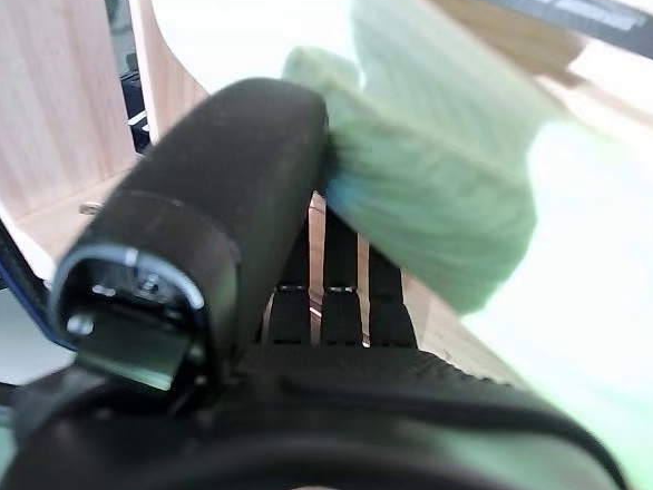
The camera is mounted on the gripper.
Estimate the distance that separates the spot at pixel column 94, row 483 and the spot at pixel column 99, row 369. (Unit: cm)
My estimate is 1.5 centimeters.
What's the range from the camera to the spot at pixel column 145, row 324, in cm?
5.2 centimeters, roughly.
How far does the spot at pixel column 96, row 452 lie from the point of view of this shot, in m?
About 0.042 meters.
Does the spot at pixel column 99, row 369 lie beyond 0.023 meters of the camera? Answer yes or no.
yes
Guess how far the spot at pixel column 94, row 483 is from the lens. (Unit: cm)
It's 4.0 centimeters away.
